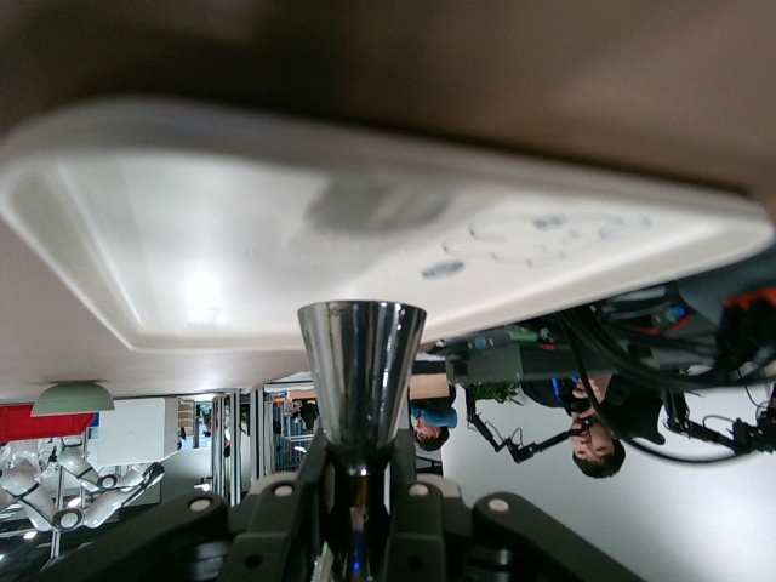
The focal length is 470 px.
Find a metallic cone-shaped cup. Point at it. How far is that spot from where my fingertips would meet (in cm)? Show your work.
Where the fingertips would meet: at (362, 473), depth ≈ 16.4 cm
Metallic cone-shaped cup: at (361, 342), depth ≈ 13.0 cm
Forward = object depth − fingertip depth = 13.0 − 16.4 = -3.4 cm
Right of the fingertips ≈ 0.2 cm
Down from the fingertips ≈ -4.9 cm
Straight-line distance = √(forward² + right² + down²) = √((-3.4)² + 0.2² + (-4.9)²) = 6.0 cm
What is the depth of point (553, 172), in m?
0.12
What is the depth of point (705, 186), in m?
0.15
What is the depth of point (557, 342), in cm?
44.9
